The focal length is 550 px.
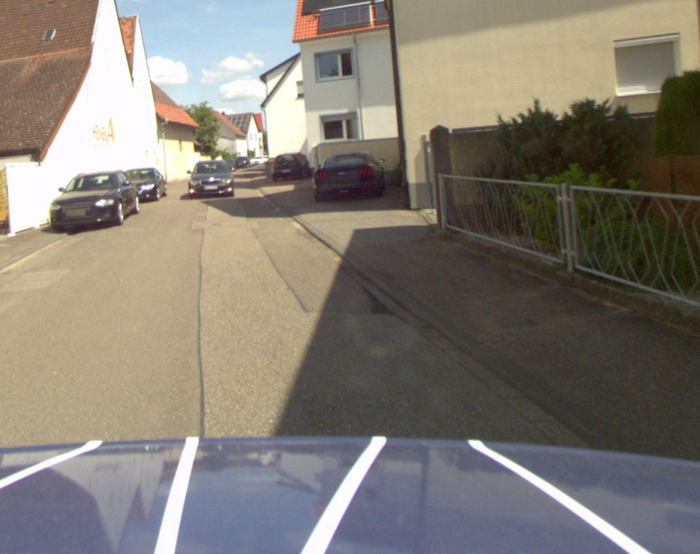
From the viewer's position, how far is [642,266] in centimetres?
616

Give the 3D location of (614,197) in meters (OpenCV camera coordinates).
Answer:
(3.23, -1.11, 8.29)

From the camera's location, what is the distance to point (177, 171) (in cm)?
4099

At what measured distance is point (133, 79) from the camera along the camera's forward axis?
26.5 m

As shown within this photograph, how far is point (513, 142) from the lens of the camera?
844 centimetres

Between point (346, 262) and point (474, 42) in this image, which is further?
point (474, 42)

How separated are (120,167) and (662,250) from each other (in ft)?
69.9

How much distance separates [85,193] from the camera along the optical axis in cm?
1443

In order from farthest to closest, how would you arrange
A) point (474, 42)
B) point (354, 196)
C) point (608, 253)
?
point (354, 196) > point (474, 42) > point (608, 253)

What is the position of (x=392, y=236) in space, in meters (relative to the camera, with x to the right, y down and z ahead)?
(0.64, -0.74, 10.43)

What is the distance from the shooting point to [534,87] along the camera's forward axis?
1237cm

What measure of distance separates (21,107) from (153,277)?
11968 millimetres

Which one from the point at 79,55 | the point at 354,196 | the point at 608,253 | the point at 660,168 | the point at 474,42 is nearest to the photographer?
the point at 608,253

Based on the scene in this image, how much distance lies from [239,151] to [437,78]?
214 feet

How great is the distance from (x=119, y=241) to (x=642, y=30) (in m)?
11.2

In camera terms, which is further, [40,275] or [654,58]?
[654,58]

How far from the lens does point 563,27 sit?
474 inches

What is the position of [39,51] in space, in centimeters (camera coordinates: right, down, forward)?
(-1212, -863, 1848)

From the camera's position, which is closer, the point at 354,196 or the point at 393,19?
the point at 393,19

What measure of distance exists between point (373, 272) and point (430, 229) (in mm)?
3015

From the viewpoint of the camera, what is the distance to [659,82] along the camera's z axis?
1238 cm

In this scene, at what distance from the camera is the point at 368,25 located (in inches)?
931

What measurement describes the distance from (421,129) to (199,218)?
6.13 meters
